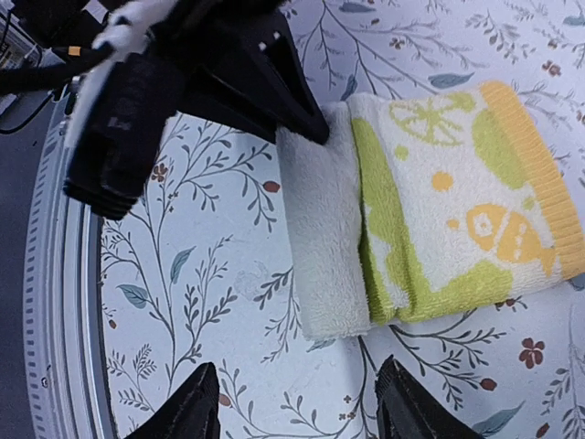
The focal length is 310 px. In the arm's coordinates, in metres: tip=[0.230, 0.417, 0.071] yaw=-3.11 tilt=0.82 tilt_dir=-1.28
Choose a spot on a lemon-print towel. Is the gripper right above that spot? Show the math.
Lemon-print towel: pixel (431, 210)
Going straight down, the gripper lands at: (331, 356)
Error right in the image: about 0.057 m
Error up in the image: about 0.067 m
Image right, in the arm's axes = (cos(yaw), sin(yaw)) = (cos(-3.11), sin(-3.11)) = (-1.000, -0.032)
Image up, in the arm's axes = (-sin(yaw), cos(yaw)) = (0.032, -1.000)
Move = error right * image right + error up * image up = 0.057 * (-1.000, -0.032) + 0.067 * (0.032, -1.000) = (-0.055, -0.069) m
Target = tip + move = (0.230, 0.417) + (-0.055, -0.069) = (0.175, 0.348) m
Distance to move = sqrt((-0.055)^2 + (-0.069)^2) = 0.088 m
Lined up (within 0.02 m)? 0.088 >= 0.02, so no
